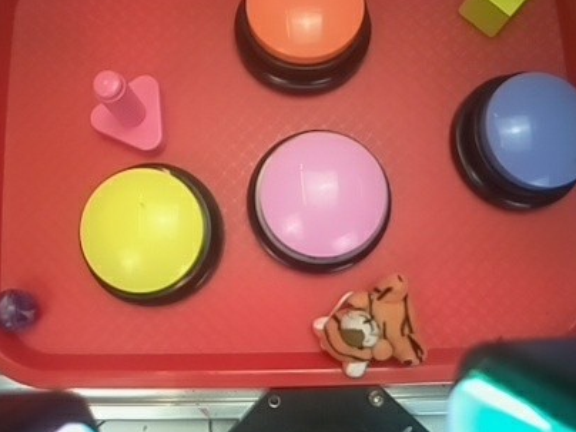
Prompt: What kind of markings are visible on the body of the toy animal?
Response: Dark stripes

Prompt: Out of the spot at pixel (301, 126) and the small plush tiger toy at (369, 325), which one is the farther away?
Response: the spot at pixel (301, 126)

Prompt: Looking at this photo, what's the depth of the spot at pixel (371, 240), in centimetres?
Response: about 27.2 centimetres

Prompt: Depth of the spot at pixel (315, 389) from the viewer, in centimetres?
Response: about 26.0 centimetres

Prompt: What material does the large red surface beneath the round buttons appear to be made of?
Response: Plastic

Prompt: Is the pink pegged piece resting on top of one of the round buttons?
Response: No

